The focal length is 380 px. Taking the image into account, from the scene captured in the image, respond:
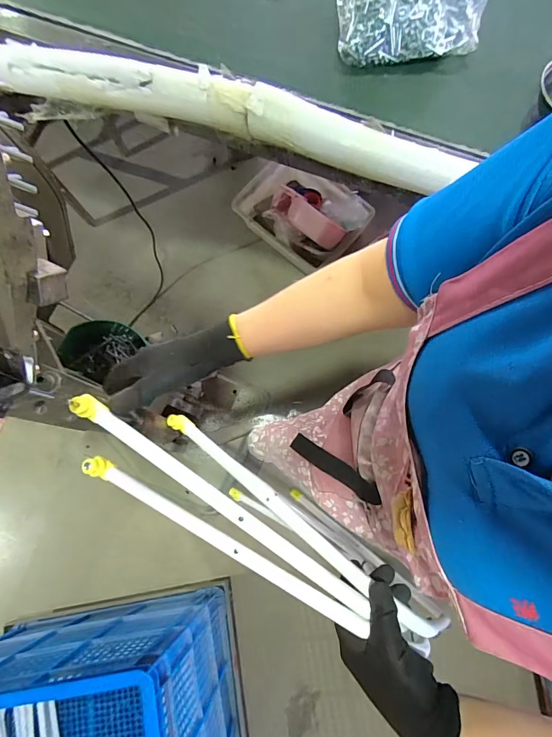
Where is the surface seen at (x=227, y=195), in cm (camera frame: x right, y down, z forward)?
(-21.2, -79.9, 190.1)

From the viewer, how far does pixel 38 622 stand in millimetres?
1206

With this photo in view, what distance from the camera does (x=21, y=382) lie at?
0.310 metres

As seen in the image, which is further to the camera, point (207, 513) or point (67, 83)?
point (207, 513)

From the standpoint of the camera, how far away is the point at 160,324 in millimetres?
1683

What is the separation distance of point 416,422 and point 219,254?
1.625 meters

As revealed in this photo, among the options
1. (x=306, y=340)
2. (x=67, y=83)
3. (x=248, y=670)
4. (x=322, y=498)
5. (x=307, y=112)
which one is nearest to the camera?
(x=306, y=340)

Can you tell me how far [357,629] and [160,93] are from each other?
893 mm

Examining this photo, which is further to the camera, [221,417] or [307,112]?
[221,417]

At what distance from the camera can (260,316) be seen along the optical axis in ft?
1.327

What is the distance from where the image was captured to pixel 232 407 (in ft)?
4.590

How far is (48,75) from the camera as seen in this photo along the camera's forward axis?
0.783 m

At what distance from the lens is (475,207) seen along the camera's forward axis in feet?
0.834

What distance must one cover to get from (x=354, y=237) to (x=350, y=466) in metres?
1.228

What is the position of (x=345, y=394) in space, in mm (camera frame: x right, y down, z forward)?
(151, 60, 779)

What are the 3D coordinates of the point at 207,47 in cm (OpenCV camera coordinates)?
(-12.1, -60.7, 80.2)

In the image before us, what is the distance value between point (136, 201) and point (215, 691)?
190.3 centimetres

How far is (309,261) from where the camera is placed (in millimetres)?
1637

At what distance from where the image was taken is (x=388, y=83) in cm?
74.9

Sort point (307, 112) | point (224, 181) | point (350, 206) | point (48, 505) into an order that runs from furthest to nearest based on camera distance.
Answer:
point (224, 181) > point (350, 206) > point (48, 505) > point (307, 112)

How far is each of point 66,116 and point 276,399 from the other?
3.208 ft

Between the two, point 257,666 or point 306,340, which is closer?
point 306,340

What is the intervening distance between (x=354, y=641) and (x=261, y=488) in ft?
0.683
